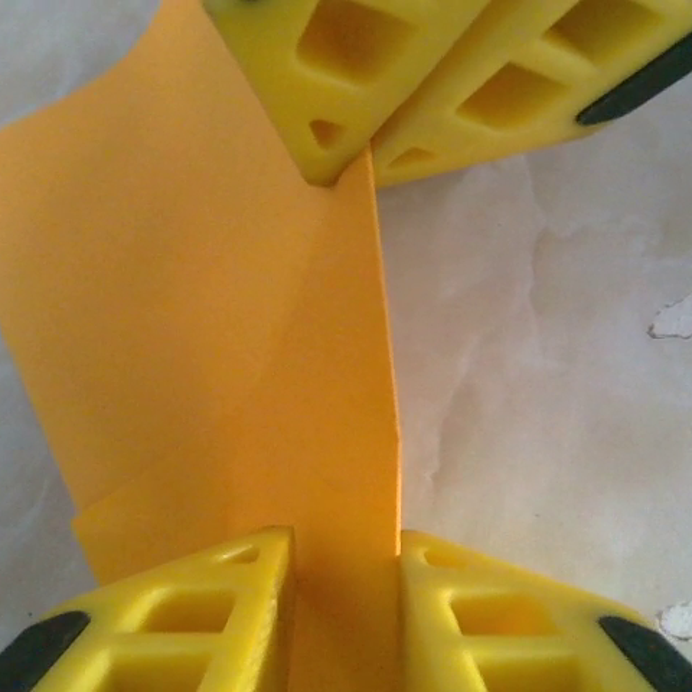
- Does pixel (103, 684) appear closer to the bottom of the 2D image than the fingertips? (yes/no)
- Yes.
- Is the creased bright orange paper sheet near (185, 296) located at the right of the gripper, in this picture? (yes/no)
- no
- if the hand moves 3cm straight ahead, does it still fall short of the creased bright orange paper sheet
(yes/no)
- yes
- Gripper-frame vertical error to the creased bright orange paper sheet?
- 2.7cm up.
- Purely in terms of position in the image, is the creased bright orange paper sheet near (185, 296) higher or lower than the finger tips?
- Higher.
